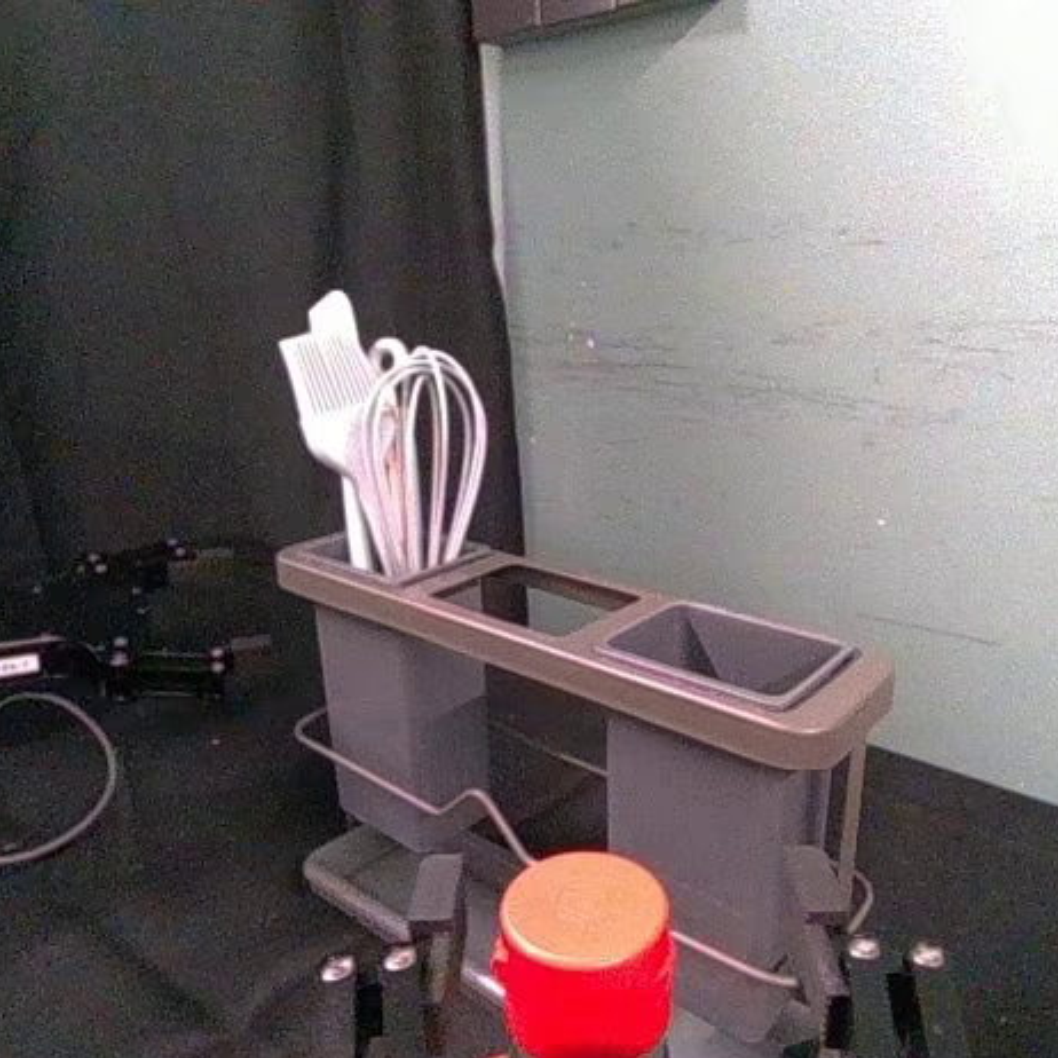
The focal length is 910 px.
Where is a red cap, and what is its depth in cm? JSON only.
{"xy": [585, 944], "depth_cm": 14.3}
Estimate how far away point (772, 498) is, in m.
0.853
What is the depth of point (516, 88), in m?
0.891
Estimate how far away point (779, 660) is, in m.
0.279
